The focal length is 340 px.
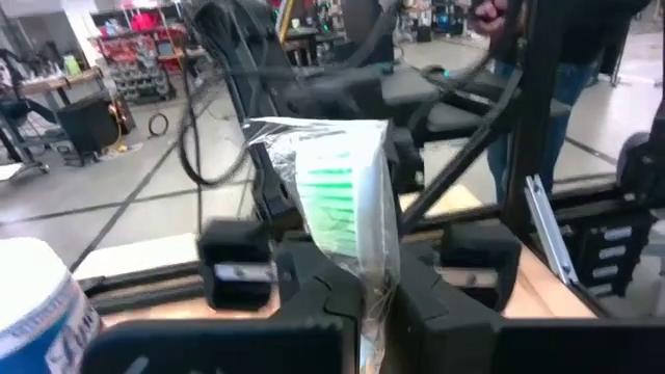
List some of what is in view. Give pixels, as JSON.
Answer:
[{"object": "plastic-wrapped brush", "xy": [338, 187]}]

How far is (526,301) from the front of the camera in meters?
0.496

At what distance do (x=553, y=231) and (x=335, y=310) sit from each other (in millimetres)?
556

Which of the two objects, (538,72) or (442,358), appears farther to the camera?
(538,72)

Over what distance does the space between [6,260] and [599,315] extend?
0.690 meters

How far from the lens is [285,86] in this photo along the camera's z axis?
1.144 ft

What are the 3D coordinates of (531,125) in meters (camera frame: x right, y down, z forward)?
(0.271, -0.091, 0.461)

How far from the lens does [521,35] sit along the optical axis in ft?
1.360

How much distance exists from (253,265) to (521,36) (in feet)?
1.388

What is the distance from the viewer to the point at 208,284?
20.8 centimetres

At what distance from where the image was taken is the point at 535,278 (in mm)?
536

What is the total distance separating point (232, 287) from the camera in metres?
0.213

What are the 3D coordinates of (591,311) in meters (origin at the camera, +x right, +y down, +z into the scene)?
(0.360, 0.169, 0.468)

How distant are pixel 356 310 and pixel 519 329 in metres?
0.032

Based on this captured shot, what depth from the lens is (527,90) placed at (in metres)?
0.436

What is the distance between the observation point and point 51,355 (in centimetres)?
32.0

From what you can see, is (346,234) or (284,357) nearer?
(284,357)
